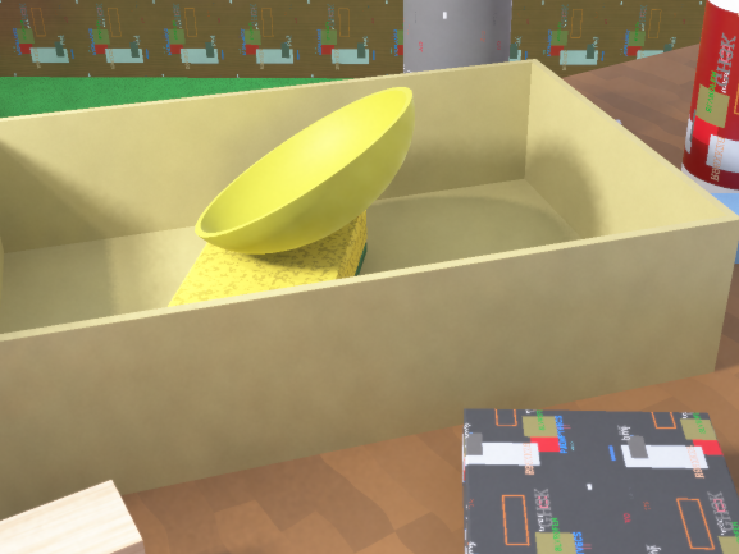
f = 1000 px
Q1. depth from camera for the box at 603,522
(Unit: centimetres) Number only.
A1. 31.6

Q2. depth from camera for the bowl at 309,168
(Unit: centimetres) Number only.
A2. 50.4

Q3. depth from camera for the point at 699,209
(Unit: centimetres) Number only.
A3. 40.9

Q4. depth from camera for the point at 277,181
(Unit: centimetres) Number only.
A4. 50.4

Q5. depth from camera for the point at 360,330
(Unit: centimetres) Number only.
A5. 36.5

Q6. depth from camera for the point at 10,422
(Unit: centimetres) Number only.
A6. 34.4

